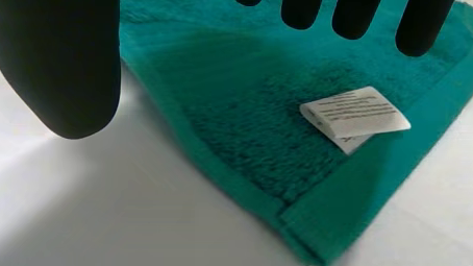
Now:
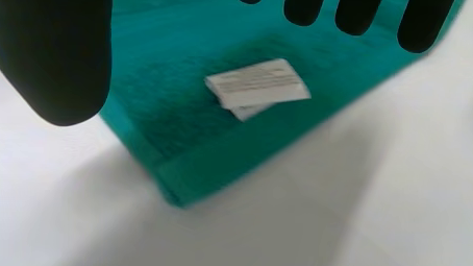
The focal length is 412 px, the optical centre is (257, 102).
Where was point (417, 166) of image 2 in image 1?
out of view
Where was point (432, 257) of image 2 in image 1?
out of view
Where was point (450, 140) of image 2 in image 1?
out of view
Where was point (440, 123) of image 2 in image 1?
out of view
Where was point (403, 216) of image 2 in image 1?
out of view
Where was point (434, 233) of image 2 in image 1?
out of view
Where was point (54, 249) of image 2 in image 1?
out of view
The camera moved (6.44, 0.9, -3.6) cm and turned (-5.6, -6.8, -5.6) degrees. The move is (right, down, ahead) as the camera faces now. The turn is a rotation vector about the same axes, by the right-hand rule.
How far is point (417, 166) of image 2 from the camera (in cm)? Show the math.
Match in image 1: out of view, so can't triangulate
Depth ≈ 20.4 cm
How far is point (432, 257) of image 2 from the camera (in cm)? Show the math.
Match in image 1: out of view, so can't triangulate
Depth ≈ 17.0 cm
